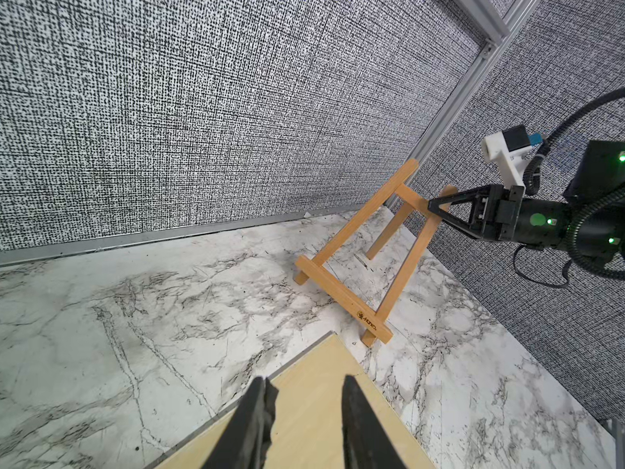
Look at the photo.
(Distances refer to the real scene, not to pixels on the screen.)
<question>how far away is pixel (81, 357) from pixel (279, 33)
Reply in plain English.</question>
<answer>Measured in 3D, the distance from pixel (279, 33) to pixel (81, 357) is 0.445 metres.</answer>
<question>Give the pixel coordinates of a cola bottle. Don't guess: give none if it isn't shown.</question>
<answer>none</answer>
<question>If you measured straight from pixel (39, 445) to the dark logo seen at (366, 320) with a ruler, what would you get? Reply in plain English. Don't guess: give none if it isn't shown.</question>
<answer>Straight-line distance, pixel (39, 445) to the dark logo seen at (366, 320): 0.385 metres.</answer>
